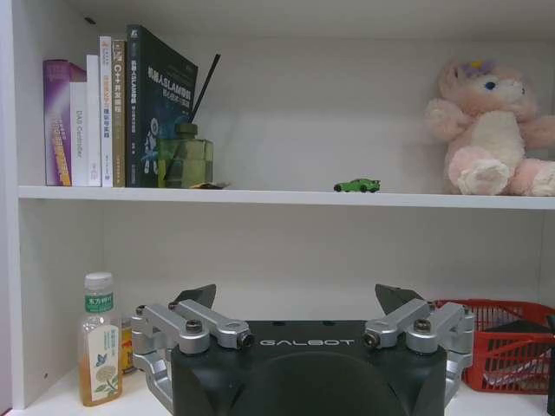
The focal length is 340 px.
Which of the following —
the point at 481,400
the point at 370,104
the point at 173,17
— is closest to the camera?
the point at 481,400

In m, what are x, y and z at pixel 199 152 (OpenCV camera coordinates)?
(-0.142, -0.108, 0.607)

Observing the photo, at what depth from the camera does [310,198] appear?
0.499 meters

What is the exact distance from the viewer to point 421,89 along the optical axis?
2.376 feet

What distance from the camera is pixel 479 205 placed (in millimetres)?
498

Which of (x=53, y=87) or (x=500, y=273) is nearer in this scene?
(x=53, y=87)

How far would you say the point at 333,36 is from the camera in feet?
2.330

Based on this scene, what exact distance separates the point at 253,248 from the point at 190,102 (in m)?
0.337

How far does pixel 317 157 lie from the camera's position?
73.6 centimetres

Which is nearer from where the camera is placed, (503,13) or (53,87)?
(53,87)

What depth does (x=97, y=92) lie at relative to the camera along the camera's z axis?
54.4 cm

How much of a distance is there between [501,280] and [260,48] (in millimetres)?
731

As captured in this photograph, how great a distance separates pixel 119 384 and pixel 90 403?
46 millimetres

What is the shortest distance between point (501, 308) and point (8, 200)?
3.127 feet

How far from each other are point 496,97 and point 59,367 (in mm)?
931

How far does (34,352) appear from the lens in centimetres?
54.7

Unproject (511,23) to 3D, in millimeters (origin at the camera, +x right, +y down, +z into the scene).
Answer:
(440, -359, 642)

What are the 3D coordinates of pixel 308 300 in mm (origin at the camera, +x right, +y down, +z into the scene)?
(65, 194, 758)

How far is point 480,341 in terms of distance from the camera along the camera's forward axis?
0.575 m

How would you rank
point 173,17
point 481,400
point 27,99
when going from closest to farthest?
1. point 27,99
2. point 481,400
3. point 173,17

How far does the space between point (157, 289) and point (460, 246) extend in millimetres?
678

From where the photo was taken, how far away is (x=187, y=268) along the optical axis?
2.476 ft

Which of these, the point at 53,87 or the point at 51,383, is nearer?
the point at 53,87
